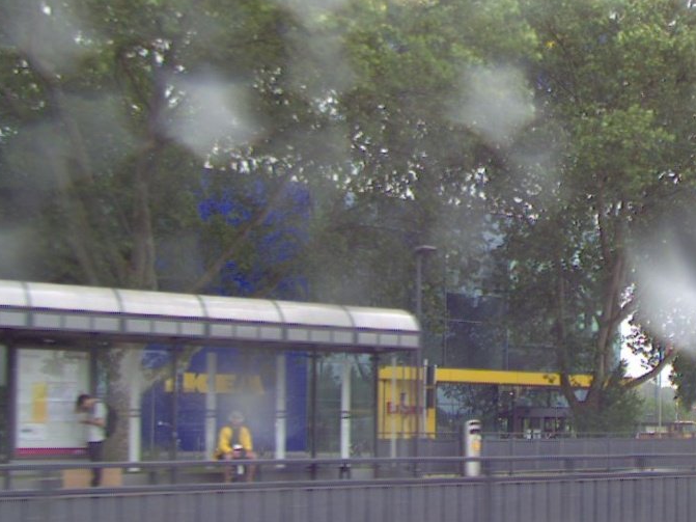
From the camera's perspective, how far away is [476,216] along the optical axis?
35544mm

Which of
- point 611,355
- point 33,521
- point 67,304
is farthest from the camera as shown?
point 611,355

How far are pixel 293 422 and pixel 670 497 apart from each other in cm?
5269

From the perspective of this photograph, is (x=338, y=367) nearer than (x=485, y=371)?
Yes

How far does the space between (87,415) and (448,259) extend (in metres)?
18.4

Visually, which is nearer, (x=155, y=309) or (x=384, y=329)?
(x=155, y=309)

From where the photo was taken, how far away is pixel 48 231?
27884 mm

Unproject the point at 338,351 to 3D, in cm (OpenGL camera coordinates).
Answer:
(-16, -174, -2054)

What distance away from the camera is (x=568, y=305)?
136 ft

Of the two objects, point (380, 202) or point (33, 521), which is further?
point (380, 202)

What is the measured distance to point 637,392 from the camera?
3902 cm

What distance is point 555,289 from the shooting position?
4035cm

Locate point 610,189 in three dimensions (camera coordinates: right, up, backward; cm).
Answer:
(864, 228, -3331)

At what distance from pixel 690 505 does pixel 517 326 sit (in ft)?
113

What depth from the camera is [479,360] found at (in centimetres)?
6495

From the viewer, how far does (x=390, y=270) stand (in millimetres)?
34369

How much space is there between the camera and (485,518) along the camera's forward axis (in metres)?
6.82

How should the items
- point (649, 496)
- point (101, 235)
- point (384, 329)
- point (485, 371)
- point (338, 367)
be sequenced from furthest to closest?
point (485, 371), point (101, 235), point (338, 367), point (384, 329), point (649, 496)

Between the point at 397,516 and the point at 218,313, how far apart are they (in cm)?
1142

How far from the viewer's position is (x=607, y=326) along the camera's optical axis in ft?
127

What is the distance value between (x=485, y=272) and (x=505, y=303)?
20.9ft

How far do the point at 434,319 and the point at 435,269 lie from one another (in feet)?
5.39

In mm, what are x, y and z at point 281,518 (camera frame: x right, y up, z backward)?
(-398, -1495, -6157)
